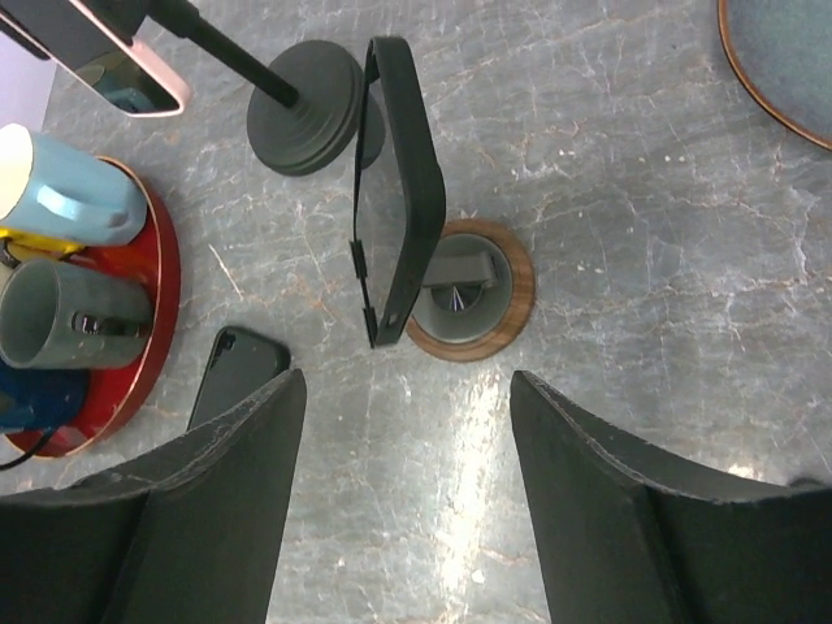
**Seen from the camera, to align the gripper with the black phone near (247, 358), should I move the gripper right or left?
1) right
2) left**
2

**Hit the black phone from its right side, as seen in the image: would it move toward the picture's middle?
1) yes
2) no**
2

